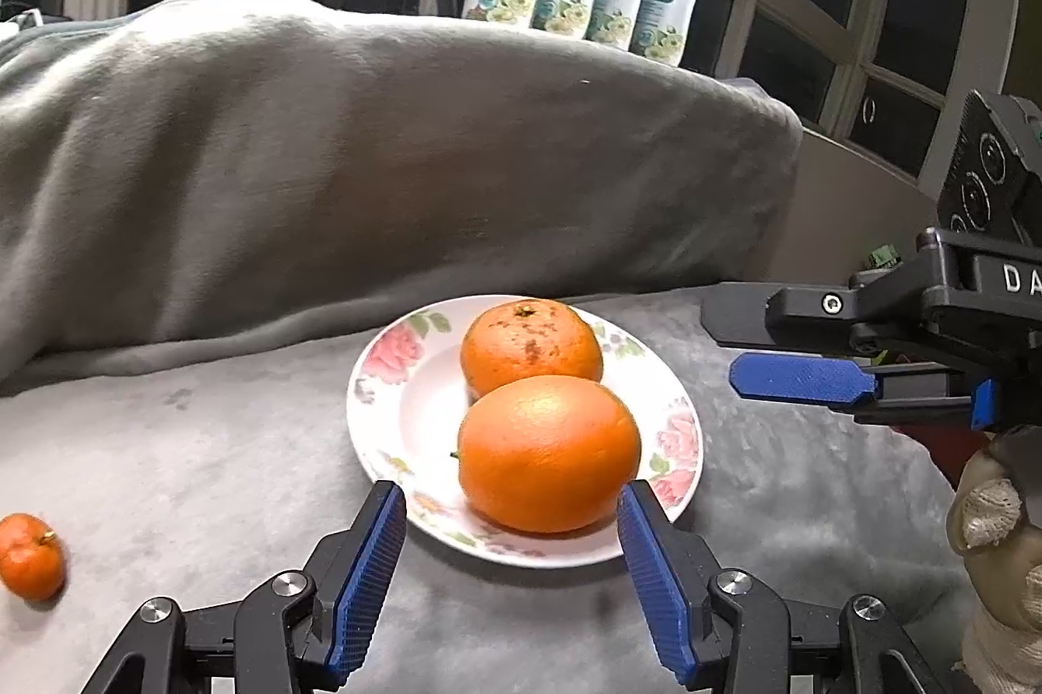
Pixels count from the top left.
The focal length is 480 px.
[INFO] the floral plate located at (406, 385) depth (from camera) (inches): 9.8
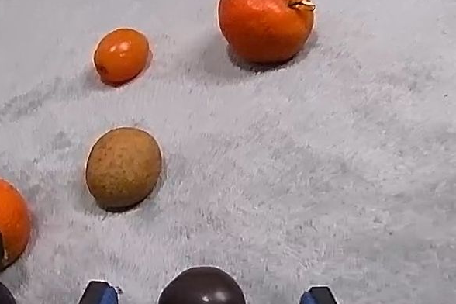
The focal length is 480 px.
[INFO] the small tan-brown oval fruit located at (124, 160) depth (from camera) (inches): 6.6
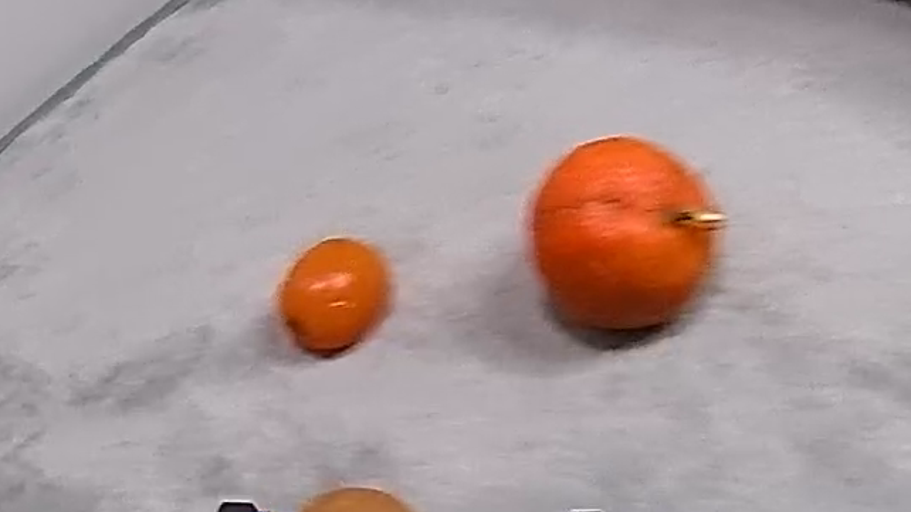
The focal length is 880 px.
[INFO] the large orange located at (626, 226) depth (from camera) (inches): 6.7
